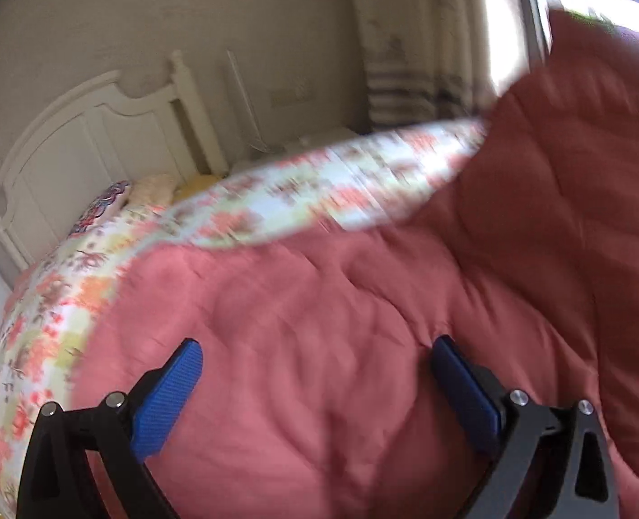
Input: Based on this photo, what's the distance between the spot at pixel 447,87 and the spot at pixel 379,132, in centimetres?
Output: 32.2
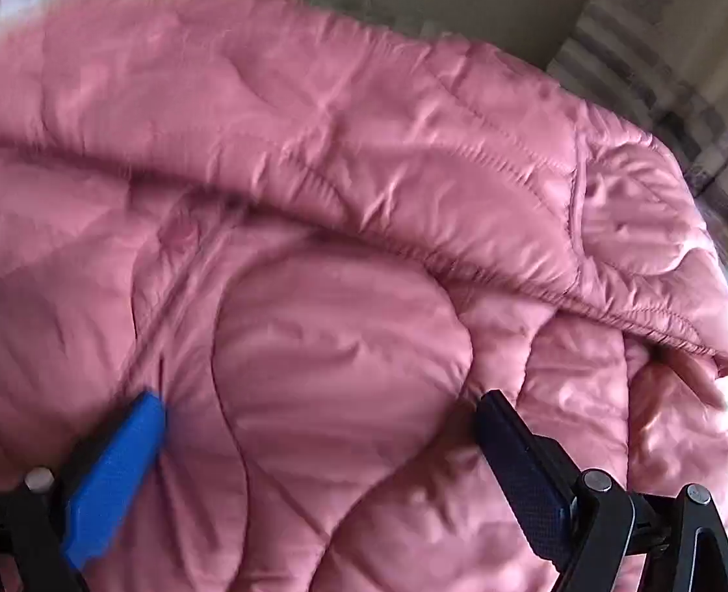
Input: Based on this photo, what's the distance between the spot at pixel 611,107 and the spot at pixel 145,486, in centimetres?
Output: 79.7
